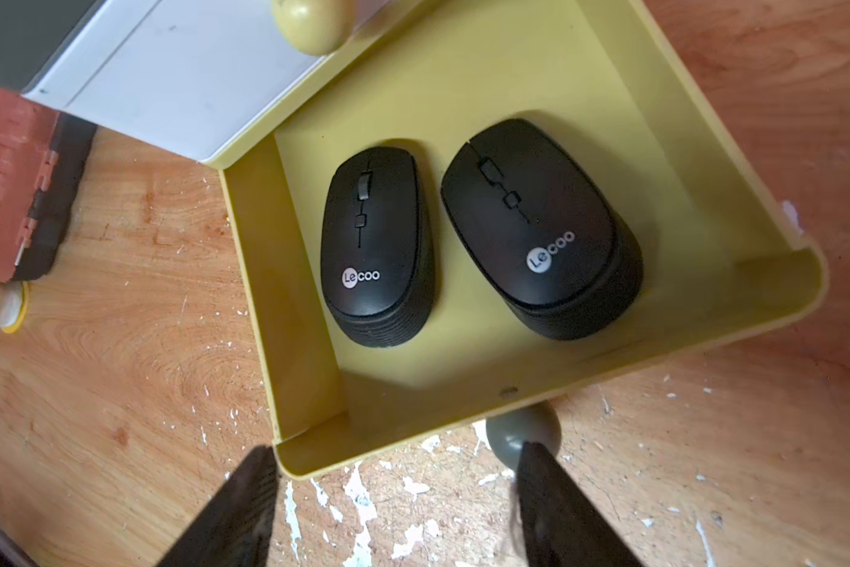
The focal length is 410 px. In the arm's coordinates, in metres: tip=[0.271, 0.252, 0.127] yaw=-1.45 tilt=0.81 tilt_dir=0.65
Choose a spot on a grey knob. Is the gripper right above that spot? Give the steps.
Grey knob: at (520, 428)
Spot straight below the gripper: (476, 424)
Error right in the image: about 0.011 m
Error up in the image: about -0.003 m
Image right, in the arm's axes = (cos(yaw), sin(yaw)) = (cos(-1.45), sin(-1.45)) = (0.121, -0.993)
Image up, in the arm's axes = (-sin(yaw), cos(yaw)) = (0.993, 0.121)
Move = error right * image right + error up * image up = 0.011 * (0.121, -0.993) + (-0.003) * (0.993, 0.121) = (-0.002, -0.011) m
New position = tip + move = (0.271, 0.252) + (-0.002, -0.011) = (0.269, 0.241) m
Distance to move = sqrt((-0.002)^2 + (-0.011)^2) = 0.011 m
Lined up (within 0.02 m)? 0.011 < 0.02, so yes
